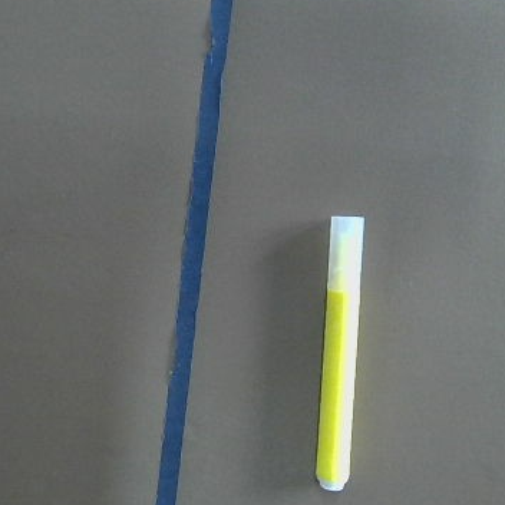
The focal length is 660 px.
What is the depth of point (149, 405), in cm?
32.9
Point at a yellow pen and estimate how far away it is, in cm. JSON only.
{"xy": [346, 244], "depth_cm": 31.4}
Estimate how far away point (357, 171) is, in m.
0.317
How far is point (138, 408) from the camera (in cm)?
32.9
